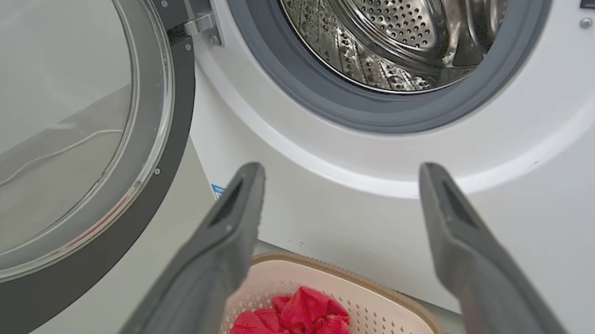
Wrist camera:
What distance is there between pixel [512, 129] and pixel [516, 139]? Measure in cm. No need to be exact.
1 centimetre
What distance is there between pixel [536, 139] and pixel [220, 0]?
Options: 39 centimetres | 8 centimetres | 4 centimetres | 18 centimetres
39 centimetres
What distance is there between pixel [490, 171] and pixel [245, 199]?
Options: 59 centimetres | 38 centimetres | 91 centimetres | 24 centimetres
38 centimetres
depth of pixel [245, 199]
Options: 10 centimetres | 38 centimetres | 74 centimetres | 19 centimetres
10 centimetres
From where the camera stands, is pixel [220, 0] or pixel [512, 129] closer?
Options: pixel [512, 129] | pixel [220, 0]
pixel [512, 129]
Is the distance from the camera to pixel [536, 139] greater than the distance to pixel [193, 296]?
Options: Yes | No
Yes
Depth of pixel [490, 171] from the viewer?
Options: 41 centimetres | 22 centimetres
41 centimetres
